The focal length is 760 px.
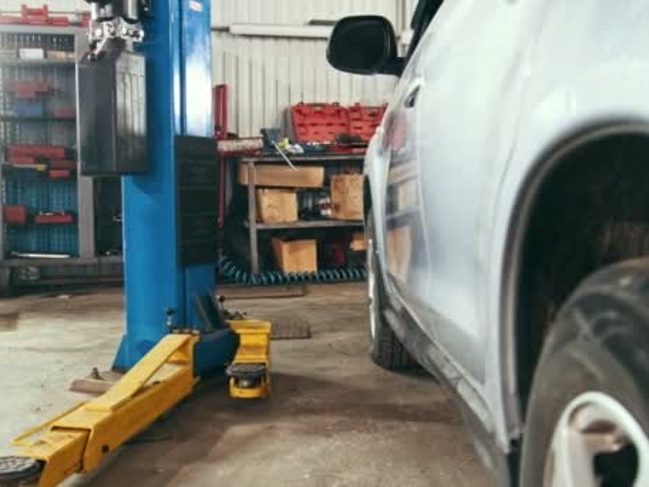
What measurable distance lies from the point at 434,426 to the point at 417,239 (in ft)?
3.64

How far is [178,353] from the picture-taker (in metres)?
2.96

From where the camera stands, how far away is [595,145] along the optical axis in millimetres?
1021

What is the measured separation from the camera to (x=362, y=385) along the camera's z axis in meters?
3.38

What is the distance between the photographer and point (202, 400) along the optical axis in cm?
315

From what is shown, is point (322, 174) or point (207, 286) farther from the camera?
point (322, 174)

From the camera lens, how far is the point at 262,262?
291 inches

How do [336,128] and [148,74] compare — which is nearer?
[148,74]

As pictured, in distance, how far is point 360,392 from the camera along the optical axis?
3.27 meters

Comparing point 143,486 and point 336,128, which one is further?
point 336,128

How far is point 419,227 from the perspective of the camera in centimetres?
187

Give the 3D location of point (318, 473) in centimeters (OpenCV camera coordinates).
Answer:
(-2, 71, 236)

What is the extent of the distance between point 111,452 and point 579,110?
2033mm

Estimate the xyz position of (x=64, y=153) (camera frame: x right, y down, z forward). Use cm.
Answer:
(-230, -80, 672)

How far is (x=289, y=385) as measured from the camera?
3.39 metres

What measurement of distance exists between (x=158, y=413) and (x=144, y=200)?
3.23ft

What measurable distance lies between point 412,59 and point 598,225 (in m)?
1.32

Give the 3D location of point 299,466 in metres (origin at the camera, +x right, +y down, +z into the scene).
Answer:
(-0.08, 0.71, 2.42)

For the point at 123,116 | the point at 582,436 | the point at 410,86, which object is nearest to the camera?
the point at 582,436

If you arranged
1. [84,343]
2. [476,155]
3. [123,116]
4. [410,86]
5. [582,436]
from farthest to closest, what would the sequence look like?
[84,343]
[123,116]
[410,86]
[476,155]
[582,436]

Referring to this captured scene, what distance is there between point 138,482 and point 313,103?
20.4ft

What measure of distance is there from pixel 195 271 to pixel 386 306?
0.91 m

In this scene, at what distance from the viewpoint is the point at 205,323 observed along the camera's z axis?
3.34 metres
